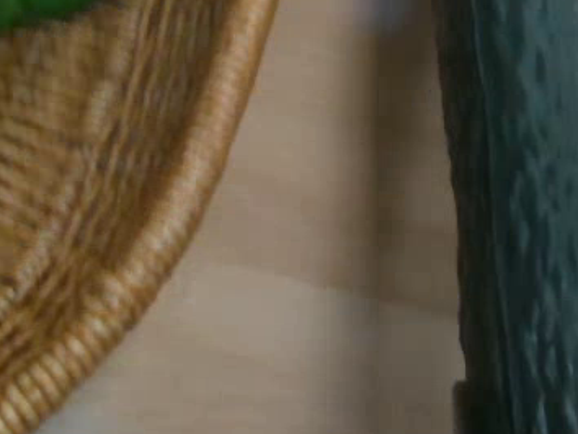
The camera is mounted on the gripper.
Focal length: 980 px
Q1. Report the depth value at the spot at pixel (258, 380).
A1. ~11in

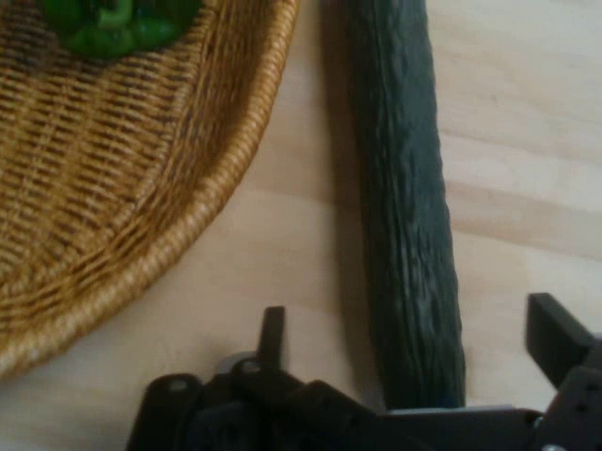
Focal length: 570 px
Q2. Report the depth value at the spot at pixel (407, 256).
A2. ~9in

